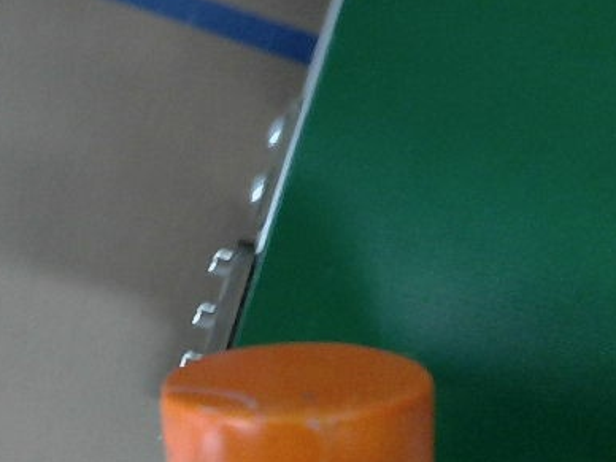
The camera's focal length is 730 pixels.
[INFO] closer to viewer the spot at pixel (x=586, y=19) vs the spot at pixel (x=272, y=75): The spot at pixel (x=586, y=19).
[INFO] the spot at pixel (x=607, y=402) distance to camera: 19.9 cm.
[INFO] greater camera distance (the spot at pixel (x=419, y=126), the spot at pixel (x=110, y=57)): The spot at pixel (x=110, y=57).
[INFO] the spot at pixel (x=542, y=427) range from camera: 19.8 cm.
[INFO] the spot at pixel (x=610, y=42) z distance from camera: 18.7 cm.
